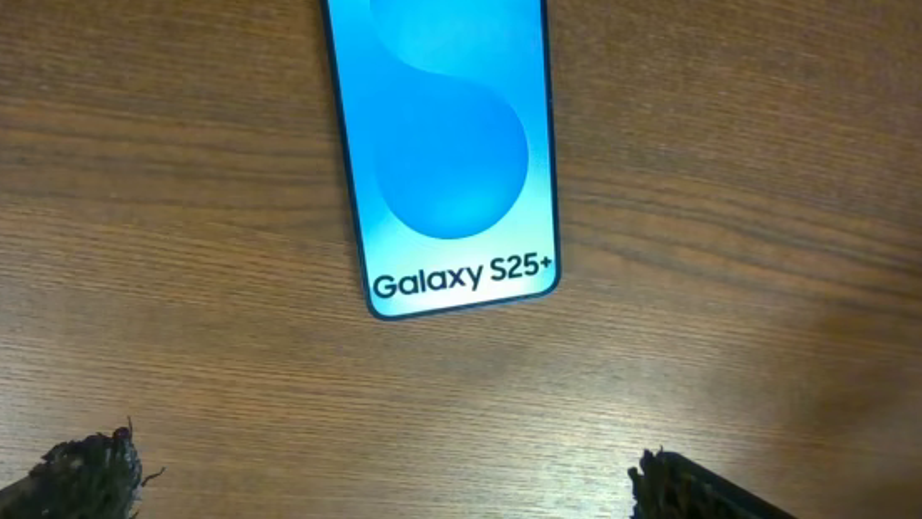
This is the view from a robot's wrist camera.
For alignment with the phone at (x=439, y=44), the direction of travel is right.
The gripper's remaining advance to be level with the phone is 13.2 cm.
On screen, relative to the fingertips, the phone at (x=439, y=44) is higher.
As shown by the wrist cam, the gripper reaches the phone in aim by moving up.
